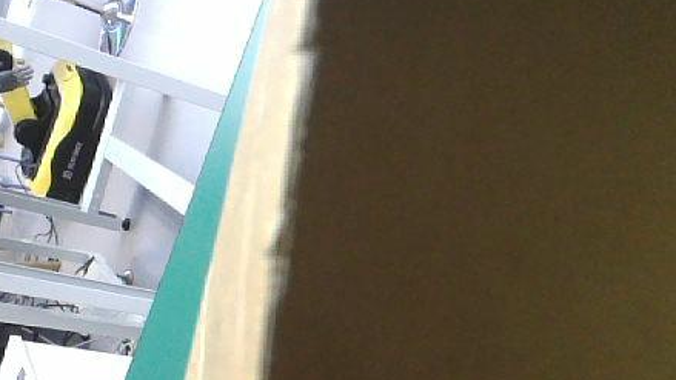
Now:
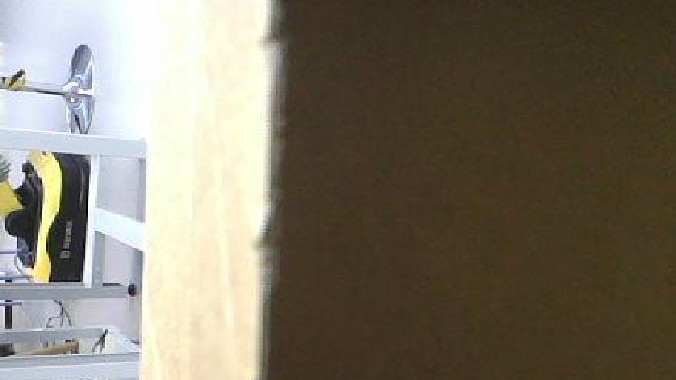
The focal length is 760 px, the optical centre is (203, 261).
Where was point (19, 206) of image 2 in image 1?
[32, 116]
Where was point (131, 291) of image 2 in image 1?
[125, 225]
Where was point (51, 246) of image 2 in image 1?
[55, 163]
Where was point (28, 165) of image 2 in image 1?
[50, 77]
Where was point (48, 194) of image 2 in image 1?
[64, 111]
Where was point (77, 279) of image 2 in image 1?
[74, 201]
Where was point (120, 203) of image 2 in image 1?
[135, 136]
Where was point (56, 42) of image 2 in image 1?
out of view
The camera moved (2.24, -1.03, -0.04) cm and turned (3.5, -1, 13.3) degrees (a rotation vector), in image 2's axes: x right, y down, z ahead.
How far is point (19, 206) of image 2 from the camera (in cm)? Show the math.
In image 1: (32, 116)
Lens distortion: small
Without the rotation = (32, 116) rotated by (-3.5, 1, -13.3) degrees = (24, 205)
Disparity in x = 24 - 19 = 5 px, too small to triangulate
Estimated depth: about 364.5 cm
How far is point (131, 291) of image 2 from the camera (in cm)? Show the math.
In image 1: (125, 225)
Lens distortion: small
Without the rotation = (125, 225) rotated by (-3.5, 1, -13.3) degrees = (137, 288)
Disparity in x = 137 - 131 = 6 px, too small to triangulate
Estimated depth: about 328.6 cm
